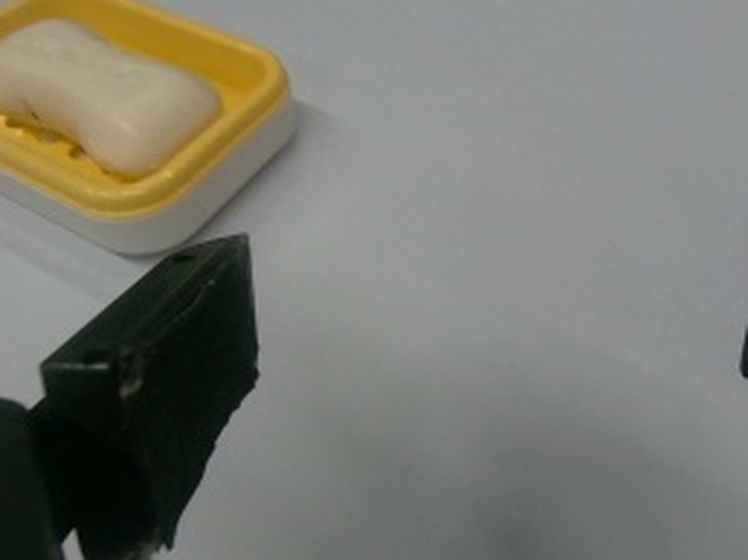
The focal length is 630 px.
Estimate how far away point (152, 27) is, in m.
0.261
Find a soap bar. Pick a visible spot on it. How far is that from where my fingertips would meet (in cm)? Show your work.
Where the fingertips would meet: at (486, 280), depth ≈ 11.2 cm
Soap bar: at (68, 85), depth ≈ 22.2 cm
Forward = object depth − fingertip depth = 22.2 − 11.2 = 11.0 cm
Right of the fingertips ≈ -13.9 cm
Down from the fingertips ≈ -6.2 cm
Straight-line distance = √(forward² + right² + down²) = √(11.0² + (-13.9)² + (-6.2)²) = 18.8 cm
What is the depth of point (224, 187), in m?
0.226
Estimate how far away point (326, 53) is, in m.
0.309
